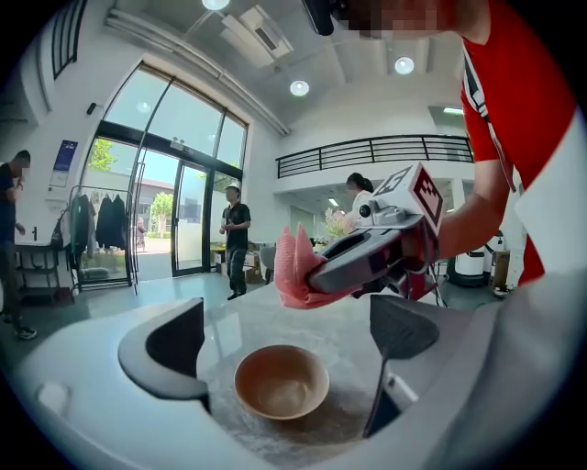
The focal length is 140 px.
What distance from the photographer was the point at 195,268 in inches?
107.40

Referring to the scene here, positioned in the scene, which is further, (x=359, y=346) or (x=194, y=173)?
(x=194, y=173)

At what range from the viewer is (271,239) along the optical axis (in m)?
4.848

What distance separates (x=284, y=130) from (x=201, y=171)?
3596 millimetres

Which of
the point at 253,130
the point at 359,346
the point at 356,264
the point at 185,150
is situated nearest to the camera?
the point at 356,264

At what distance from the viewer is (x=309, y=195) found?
5.980 metres

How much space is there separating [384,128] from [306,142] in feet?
8.608

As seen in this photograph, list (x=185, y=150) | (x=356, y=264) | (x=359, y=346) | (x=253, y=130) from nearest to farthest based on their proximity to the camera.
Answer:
1. (x=356, y=264)
2. (x=359, y=346)
3. (x=185, y=150)
4. (x=253, y=130)

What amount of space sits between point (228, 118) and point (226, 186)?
2179 mm

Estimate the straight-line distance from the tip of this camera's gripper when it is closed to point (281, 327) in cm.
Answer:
29.3

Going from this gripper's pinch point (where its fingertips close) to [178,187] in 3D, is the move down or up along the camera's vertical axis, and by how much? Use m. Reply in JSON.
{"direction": "up", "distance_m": 1.001}

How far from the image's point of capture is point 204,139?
277.9 centimetres

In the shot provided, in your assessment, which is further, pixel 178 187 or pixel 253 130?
pixel 253 130

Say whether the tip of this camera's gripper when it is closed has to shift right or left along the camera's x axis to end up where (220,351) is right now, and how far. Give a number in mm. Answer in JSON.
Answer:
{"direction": "left", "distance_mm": 157}

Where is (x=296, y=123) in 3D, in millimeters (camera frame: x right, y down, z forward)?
(267, -4225, 4538)

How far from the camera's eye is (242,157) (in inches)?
151.62

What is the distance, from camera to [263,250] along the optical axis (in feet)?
5.389

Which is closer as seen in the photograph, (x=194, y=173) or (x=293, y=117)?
(x=194, y=173)

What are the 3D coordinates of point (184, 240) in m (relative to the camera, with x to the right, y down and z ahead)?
(-2.255, 0.178, 2.563)

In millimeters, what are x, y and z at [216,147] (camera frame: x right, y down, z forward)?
(-1925, -2261, 3079)

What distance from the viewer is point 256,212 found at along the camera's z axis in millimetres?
4171

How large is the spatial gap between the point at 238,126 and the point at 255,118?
0.638 metres

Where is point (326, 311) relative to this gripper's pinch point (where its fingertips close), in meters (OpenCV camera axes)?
(0.106, 0.195, 0.283)

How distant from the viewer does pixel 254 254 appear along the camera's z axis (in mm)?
3184

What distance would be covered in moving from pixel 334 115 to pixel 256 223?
462.5 cm

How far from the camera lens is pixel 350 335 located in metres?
0.276

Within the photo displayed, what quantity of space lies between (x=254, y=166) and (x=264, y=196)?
1.023 meters
